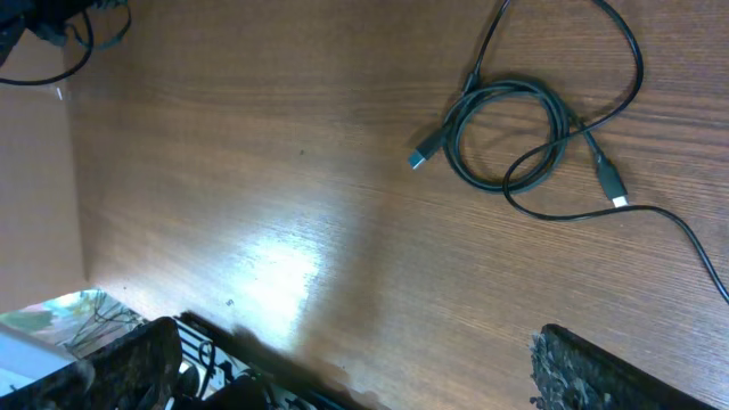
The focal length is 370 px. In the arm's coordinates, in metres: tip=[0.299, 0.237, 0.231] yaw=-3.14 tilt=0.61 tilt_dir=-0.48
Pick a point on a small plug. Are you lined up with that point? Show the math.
Small plug: pixel (608, 177)
Spot straight below the gripper: (521, 209)
Offset right in the picture ≈ 0.056 m
Offset up in the picture ≈ 0.029 m
Picture right, in the arm's axes = (cos(yaw), sin(yaw)) = (cos(-3.14), sin(-3.14)) = (-1.000, -0.002)
Picture up, in the arm's axes = (-sin(yaw), cos(yaw)) = (0.002, -1.000)
Move = offset right × picture right + offset up × picture up = 0.056 × (-1.000, -0.002) + 0.029 × (0.002, -1.000) = (-0.056, -0.029) m
Goal = tip + move = (0.299, 0.237) + (-0.056, -0.029) = (0.243, 0.208) m
Length of the move = √((-0.056)² + (-0.029)²) = 0.063 m
Lined up (within 0.02 m)? 0.063 ≥ 0.02, so no
